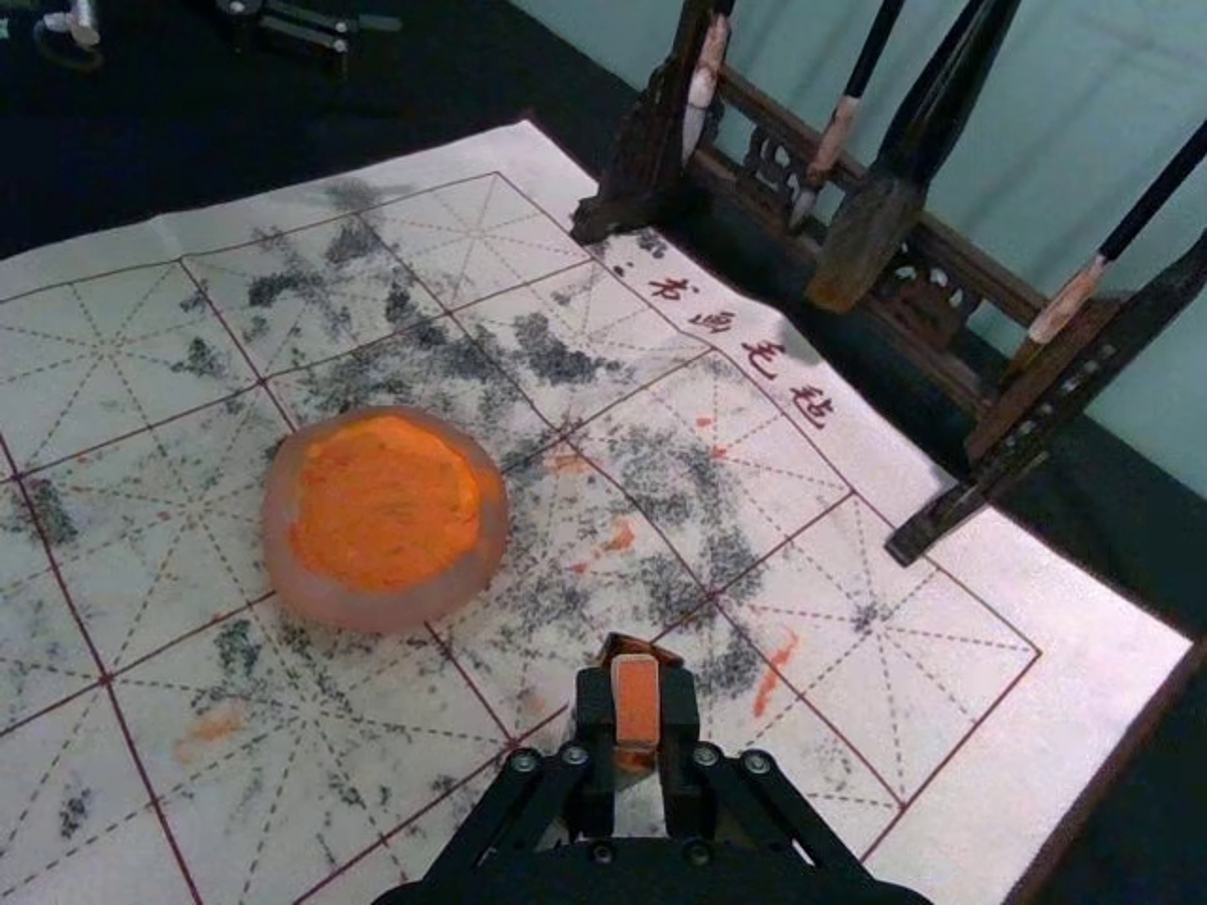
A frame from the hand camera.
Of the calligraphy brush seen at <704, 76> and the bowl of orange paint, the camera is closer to the bowl of orange paint.
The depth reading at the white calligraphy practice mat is 13.1 in.
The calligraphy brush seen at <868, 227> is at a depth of 11.8 in.
